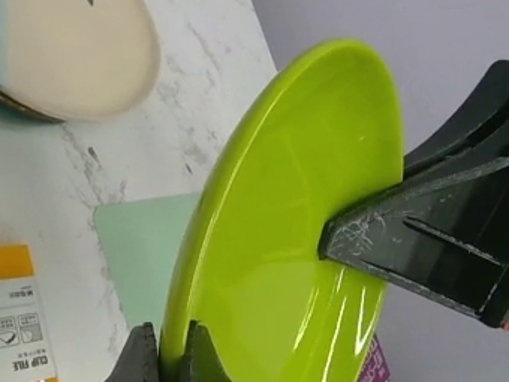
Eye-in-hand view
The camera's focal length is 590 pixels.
Distance, please: fingertips to the small lime green plate at <291, 315>.
A: 0.040 m
B: 0.080 m
C: 0.160 m

B

